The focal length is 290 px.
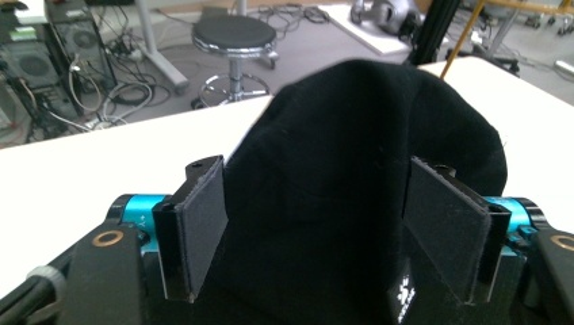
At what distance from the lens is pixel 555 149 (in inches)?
15.57

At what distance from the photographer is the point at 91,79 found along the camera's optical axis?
1.31 m

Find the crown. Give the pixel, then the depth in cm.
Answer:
(339, 188), 16.0 cm

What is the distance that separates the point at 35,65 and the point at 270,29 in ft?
2.87

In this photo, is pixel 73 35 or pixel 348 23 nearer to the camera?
pixel 73 35

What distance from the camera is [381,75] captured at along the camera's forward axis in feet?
0.46

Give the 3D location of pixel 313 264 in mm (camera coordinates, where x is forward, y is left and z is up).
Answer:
(180, -17, -64)

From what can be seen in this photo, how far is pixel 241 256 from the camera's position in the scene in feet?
0.58

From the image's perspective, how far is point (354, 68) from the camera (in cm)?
14.5

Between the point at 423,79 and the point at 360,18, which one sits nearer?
the point at 423,79

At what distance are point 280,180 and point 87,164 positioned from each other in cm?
24.5

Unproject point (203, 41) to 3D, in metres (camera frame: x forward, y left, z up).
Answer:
(1.006, 0.282, 0.414)

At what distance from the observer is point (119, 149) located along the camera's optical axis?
0.32m

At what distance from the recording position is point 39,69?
1078mm

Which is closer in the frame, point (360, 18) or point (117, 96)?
point (117, 96)

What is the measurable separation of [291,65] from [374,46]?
0.67 metres

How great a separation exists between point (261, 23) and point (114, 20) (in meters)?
1.41

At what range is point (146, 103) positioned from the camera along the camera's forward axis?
1.39m
